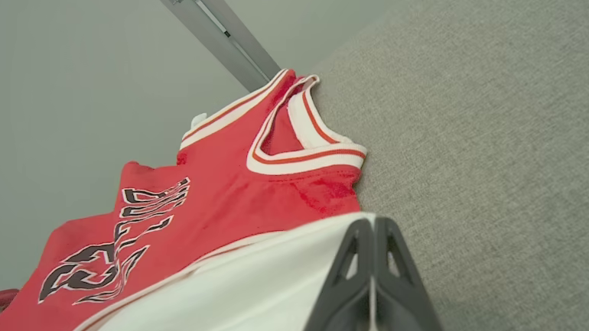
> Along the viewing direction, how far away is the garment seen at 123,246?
273 millimeters
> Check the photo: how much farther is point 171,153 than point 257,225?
537 millimeters
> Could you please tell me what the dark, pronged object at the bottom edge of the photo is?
The gripper's fingers
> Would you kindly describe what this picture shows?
The picture is a tilted close view of a red sleeveless jersey with striped trim and black-and-white lettering, with white fabric beside it, a grey textured surface to the right and dark gripper fingers below.
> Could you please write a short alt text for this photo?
A red and white sports jersey lies against a grey textured surface, with a dark gripper at the bottom edge.
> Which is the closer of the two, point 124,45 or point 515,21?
point 515,21
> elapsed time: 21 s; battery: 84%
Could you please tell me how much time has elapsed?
The elapsed time is 21 seconds.
